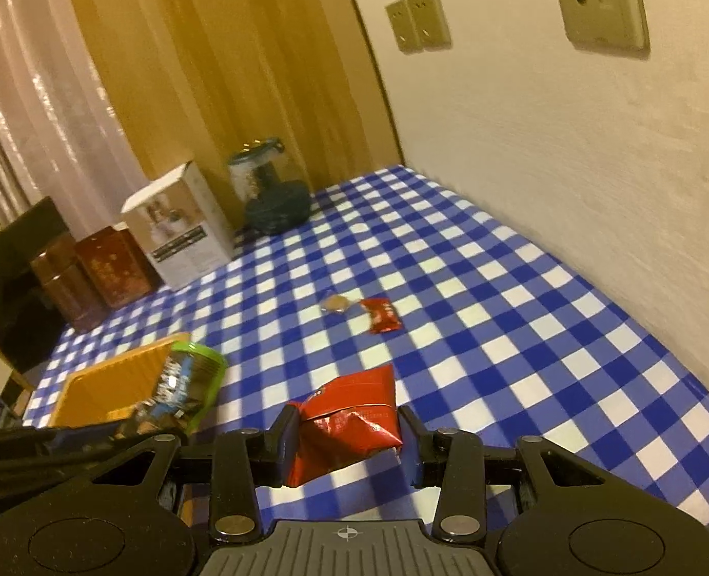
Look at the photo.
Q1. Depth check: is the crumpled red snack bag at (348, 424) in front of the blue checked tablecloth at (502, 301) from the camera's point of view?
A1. Yep

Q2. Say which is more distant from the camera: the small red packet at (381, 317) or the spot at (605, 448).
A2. small red packet at (381, 317)

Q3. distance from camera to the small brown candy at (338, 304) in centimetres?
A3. 44.9

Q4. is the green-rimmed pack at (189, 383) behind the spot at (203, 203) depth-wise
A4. Nope

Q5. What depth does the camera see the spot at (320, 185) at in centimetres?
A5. 78.1

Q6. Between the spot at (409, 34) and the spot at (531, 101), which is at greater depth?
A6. spot at (409, 34)

